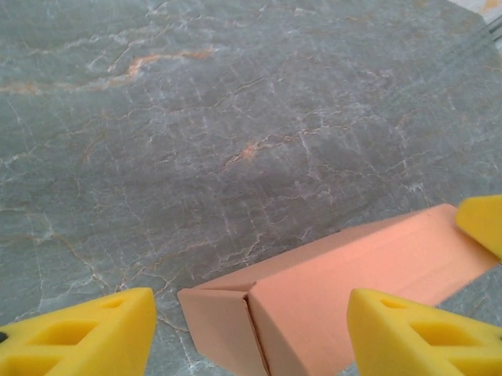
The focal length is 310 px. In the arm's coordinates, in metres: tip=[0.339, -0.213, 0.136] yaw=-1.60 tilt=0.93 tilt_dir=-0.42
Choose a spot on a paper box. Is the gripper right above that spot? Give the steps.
Paper box: at (271, 317)
Where the gripper would land: (164, 307)
Gap right in the image ≈ 0.014 m
Gap up in the image ≈ -0.005 m
Image right, in the arm's axes = (cos(yaw), sin(yaw)) = (cos(-1.60), sin(-1.60)) = (-0.029, -1.000)
Image up, in the arm's axes = (-sin(yaw), cos(yaw)) = (1.000, -0.029)
Move = gap right × image right + gap up × image up = 0.014 × (-0.029, -1.000) + (-0.005) × (1.000, -0.029) = (-0.005, -0.014) m
Goal = tip + move = (0.339, -0.213) + (-0.005, -0.014) = (0.334, -0.227) m
Length of the move = √((-0.005)² + (-0.014)²) = 0.015 m
Lined up (within 0.02 m)? 0.015 < 0.02, so yes
